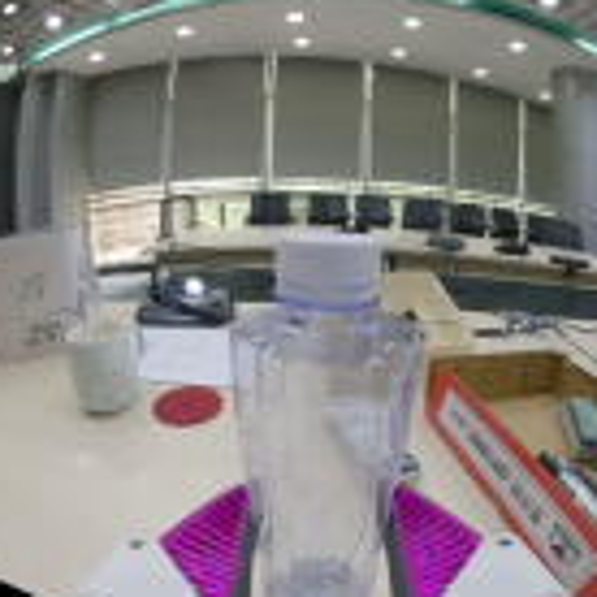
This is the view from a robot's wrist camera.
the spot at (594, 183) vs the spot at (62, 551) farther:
the spot at (594, 183)
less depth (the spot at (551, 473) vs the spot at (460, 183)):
the spot at (551, 473)
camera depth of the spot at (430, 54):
4.0 m
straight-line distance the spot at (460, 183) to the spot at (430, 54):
2.1 m
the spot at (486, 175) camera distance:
5.2 m
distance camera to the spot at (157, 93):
4.6 m
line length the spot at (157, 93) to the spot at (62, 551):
5.7 m
